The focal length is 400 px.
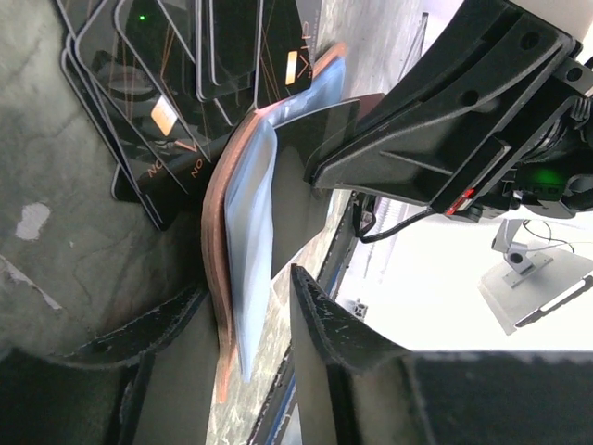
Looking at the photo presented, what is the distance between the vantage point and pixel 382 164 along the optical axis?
0.695ft

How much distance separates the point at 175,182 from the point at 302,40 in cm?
7.8

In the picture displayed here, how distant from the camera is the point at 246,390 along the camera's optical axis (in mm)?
237

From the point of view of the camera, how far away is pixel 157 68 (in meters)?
0.085

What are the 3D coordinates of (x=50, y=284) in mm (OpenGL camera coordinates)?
(-50, -12, -77)

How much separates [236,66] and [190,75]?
0.064 feet

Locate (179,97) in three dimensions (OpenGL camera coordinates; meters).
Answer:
(-0.028, 0.030, -0.094)

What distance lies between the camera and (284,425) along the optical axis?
36.9 centimetres

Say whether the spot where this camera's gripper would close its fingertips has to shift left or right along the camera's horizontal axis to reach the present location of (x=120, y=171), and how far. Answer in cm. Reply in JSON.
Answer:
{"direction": "left", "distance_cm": 2.4}

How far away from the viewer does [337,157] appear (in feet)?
0.638

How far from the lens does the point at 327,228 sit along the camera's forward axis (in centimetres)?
33.5

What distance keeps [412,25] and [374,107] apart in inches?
13.65

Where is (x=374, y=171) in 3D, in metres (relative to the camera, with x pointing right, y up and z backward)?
(0.041, 0.027, -0.213)

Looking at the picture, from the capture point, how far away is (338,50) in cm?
21.8

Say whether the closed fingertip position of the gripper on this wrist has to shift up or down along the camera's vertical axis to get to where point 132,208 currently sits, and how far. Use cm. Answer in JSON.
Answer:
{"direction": "up", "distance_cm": 2.2}

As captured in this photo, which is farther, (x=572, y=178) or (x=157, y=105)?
(x=572, y=178)

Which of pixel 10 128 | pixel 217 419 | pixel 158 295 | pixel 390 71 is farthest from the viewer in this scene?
pixel 390 71

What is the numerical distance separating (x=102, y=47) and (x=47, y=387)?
0.062m

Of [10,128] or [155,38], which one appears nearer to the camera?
[10,128]

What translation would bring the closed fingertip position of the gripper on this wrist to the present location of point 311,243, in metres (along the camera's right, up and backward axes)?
(0.026, 0.003, -0.145)

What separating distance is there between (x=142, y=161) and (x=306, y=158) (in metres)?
0.109

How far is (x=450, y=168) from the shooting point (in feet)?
0.727

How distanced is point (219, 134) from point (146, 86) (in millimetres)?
34

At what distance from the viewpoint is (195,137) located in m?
0.106

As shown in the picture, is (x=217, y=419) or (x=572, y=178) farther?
(x=572, y=178)

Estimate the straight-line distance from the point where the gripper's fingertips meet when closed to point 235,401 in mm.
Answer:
111

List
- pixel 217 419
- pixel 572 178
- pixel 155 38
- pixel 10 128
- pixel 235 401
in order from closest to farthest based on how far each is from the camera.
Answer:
pixel 10 128 → pixel 155 38 → pixel 217 419 → pixel 235 401 → pixel 572 178
